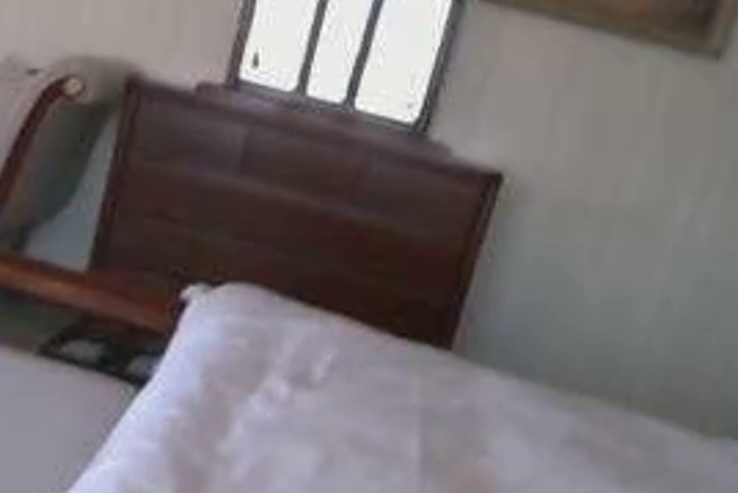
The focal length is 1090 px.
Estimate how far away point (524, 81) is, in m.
3.56
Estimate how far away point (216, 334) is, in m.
1.60
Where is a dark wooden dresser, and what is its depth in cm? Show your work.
Location: (235, 185)
Endpoints: (112, 171), (479, 245)
Apparent size = sqrt((479 - 112)^2 + (245 - 171)^2) = 374 px
Physical size: about 112.4 cm
Distance = focal length * physical size / apparent size = 1090 * 112.4 / 374 = 327.6 cm
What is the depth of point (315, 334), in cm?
165.7
